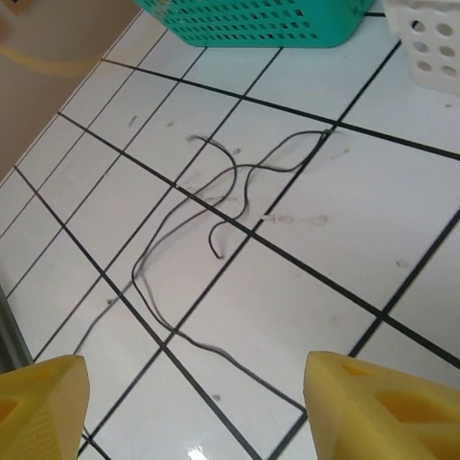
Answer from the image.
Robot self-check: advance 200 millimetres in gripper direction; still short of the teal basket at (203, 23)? yes
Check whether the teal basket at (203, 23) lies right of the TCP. yes
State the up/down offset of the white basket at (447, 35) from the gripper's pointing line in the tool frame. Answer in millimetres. 77 millimetres up
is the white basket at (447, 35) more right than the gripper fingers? yes
